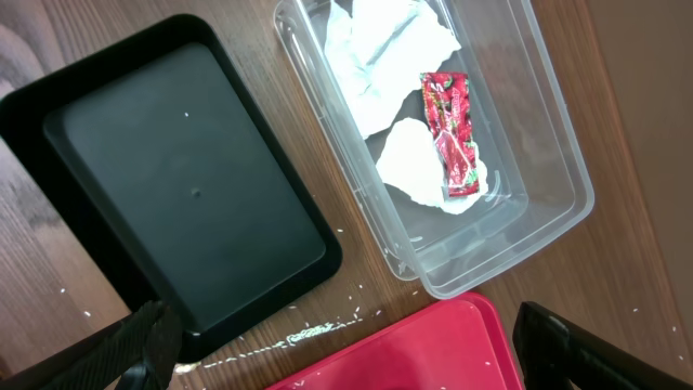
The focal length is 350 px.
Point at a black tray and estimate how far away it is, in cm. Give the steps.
Position in the image: (138, 135)
Edges: (90, 56), (256, 322)
Size in pixels = sqrt((256 - 90)^2 + (322 - 56)^2) = 314 px
Physical size ≈ 28.4 cm
Distance from the camera = focal length * physical size / size in pixels = 350 * 28.4 / 314 = 31.7 cm
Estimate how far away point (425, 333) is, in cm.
40.8
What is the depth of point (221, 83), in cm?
34.2
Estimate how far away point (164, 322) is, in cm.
8.8
